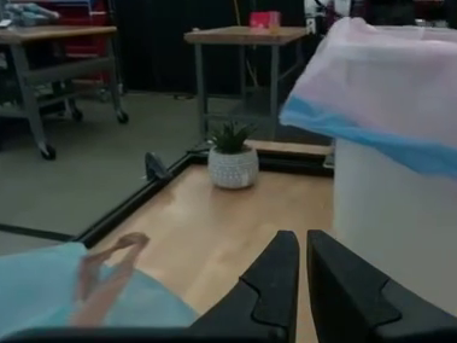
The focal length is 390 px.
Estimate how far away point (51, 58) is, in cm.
371.7
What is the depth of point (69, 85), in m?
3.938
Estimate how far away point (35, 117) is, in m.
3.232
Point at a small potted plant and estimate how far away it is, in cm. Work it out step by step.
Pixel: (234, 168)
Edges: (233, 122), (233, 187)
Span in pixels = 187 - 122 = 65 px
Physical span ≈ 12.7 cm
Depth = focal length * physical span / span in pixels = 390 * 12.7 / 65 = 76.2 cm
